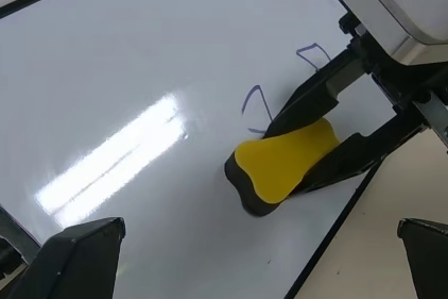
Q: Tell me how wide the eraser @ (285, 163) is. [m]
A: 0.029 metres
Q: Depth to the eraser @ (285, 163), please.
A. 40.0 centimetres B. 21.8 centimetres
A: B
